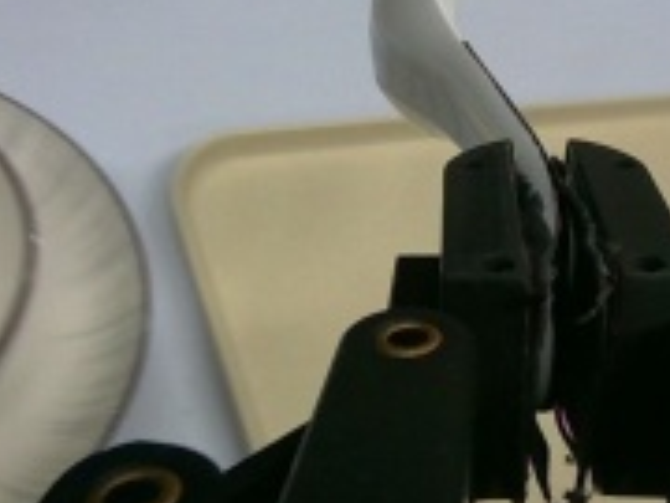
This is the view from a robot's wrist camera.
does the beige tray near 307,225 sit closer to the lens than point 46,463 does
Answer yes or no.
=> No
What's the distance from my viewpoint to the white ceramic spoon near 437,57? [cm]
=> 13 cm
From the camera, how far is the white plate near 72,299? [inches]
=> 11 in
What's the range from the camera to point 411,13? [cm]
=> 14 cm
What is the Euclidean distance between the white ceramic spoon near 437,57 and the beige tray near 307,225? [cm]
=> 20 cm
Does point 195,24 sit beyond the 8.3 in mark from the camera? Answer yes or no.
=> Yes
